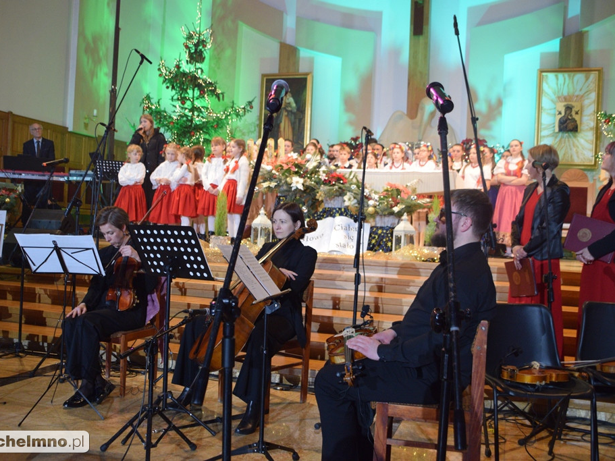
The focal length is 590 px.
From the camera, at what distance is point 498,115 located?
1364cm

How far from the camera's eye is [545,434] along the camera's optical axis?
3941 millimetres

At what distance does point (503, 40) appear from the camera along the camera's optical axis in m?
13.8

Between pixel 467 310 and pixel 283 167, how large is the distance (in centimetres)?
615

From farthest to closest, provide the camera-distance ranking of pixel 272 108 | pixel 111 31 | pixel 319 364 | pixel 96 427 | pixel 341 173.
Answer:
1. pixel 111 31
2. pixel 341 173
3. pixel 319 364
4. pixel 96 427
5. pixel 272 108

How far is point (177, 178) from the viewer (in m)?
8.83

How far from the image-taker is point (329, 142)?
579 inches

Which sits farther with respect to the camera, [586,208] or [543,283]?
[586,208]

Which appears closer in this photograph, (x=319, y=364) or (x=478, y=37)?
(x=319, y=364)

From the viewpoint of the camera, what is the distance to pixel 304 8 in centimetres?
1499

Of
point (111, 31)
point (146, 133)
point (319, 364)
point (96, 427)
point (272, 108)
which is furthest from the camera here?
point (111, 31)

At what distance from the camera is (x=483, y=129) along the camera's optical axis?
13.8 m

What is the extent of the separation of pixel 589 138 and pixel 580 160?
1.69ft

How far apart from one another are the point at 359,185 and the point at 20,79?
762cm

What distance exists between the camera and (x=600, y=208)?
4215mm

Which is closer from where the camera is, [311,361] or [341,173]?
[311,361]

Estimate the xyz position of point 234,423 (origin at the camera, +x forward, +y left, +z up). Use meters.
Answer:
(3.98, 0.49, -1.30)

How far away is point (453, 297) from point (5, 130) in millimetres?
11498

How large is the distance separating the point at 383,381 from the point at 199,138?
37.6 feet

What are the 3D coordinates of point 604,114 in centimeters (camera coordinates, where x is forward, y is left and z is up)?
(1073, -536, 210)

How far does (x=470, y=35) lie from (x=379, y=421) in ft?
43.0

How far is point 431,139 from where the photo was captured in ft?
43.9

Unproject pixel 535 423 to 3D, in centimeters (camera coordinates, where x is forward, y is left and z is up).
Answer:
(404, -155, -131)
